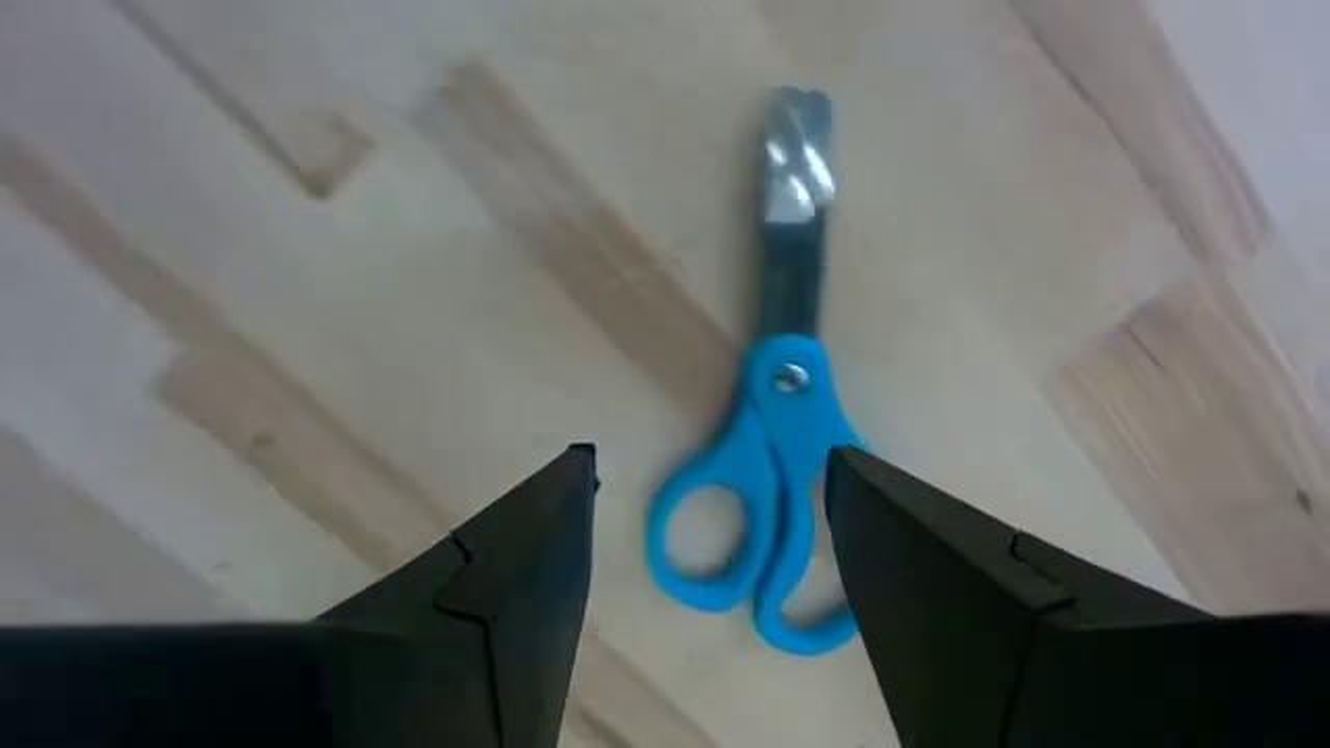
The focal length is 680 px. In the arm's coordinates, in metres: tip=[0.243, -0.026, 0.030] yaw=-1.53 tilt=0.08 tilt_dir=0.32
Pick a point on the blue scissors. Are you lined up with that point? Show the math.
Blue scissors: at (767, 495)
Spot straight below the gripper: (715, 406)
Error right in the picture: about 0.011 m
Error up in the picture: about -0.019 m
Picture right, in the arm's axes = (cos(yaw), sin(yaw)) = (cos(-1.53), sin(-1.53)) = (0.041, -0.999)
Picture up, in the arm's axes = (-sin(yaw), cos(yaw)) = (0.999, 0.041)
Move = error right * picture right + error up * picture up = 0.011 * (0.041, -0.999) + (-0.019) * (0.999, 0.041) = (-0.019, -0.012) m
Goal = tip + move = (0.243, -0.026) + (-0.019, -0.012) = (0.224, -0.038) m
Distance to move = sqrt((-0.019)^2 + (-0.012)^2) = 0.022 m
Lined up (within 0.02 m)? 0.022 >= 0.02, so no
